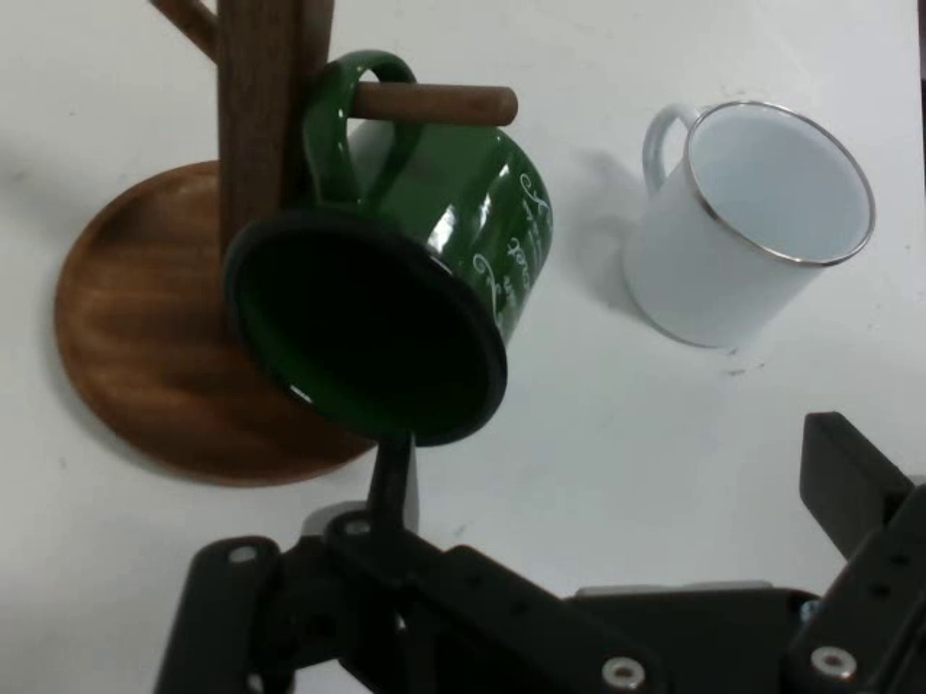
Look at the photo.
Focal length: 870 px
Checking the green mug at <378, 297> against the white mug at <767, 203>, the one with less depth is the green mug.
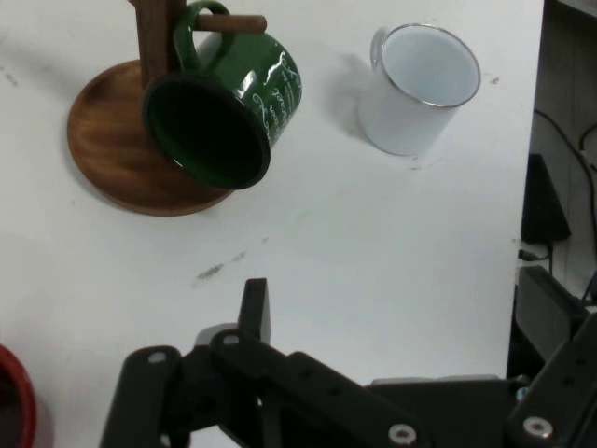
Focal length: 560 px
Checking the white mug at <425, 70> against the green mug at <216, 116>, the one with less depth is the green mug.
